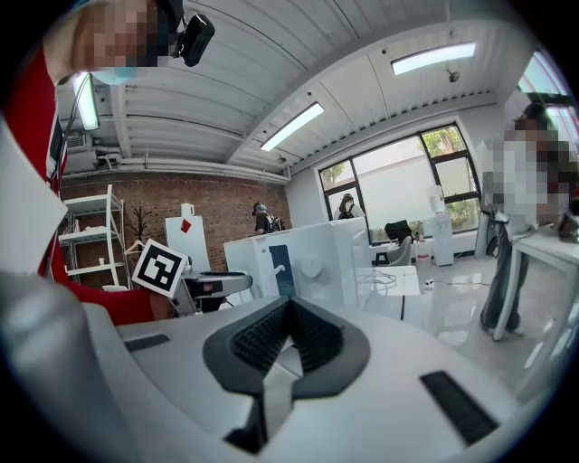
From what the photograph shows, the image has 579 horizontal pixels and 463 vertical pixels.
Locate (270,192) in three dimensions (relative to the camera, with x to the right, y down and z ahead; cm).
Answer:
(-56.2, -101.3, 359.5)

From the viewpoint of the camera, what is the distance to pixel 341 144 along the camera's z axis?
2670 millimetres

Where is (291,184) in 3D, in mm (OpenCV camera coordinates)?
(24, -1295, 3846)

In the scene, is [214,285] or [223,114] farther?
[223,114]

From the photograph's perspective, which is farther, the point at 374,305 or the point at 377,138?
the point at 377,138

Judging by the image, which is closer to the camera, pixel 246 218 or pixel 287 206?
pixel 246 218

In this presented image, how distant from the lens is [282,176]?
3415mm

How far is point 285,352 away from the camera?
23.3cm

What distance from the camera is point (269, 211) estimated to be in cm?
348.4

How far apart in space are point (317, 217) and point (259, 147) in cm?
210.5

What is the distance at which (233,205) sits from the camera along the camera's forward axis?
2.828 m

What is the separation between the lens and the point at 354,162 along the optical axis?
2.887 m

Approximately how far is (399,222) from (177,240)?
11.418 feet

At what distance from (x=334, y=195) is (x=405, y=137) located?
6.903 feet

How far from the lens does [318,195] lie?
3342mm

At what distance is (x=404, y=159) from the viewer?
7.100 feet

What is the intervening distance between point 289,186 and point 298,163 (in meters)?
0.712

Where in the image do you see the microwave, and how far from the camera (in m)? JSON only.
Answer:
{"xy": [307, 262], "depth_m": 0.244}
